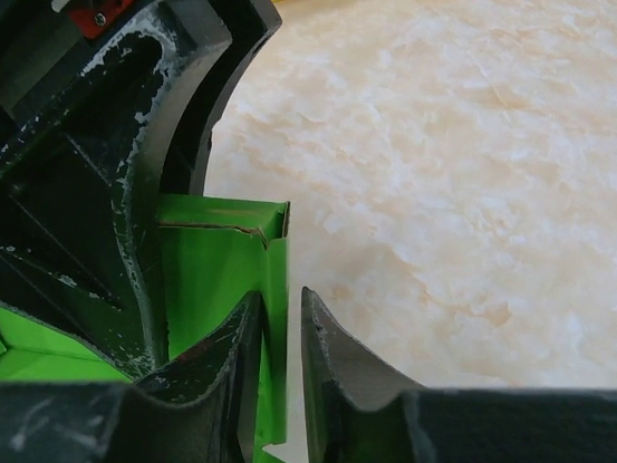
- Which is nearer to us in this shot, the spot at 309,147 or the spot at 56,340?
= spot at 56,340
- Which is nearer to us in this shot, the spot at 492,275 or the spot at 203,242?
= spot at 203,242
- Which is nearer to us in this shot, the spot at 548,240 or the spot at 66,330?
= spot at 66,330
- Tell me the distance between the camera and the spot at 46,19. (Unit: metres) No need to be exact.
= 0.08
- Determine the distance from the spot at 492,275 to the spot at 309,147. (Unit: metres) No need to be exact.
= 0.18
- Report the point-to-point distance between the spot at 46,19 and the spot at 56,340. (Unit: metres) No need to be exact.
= 0.13
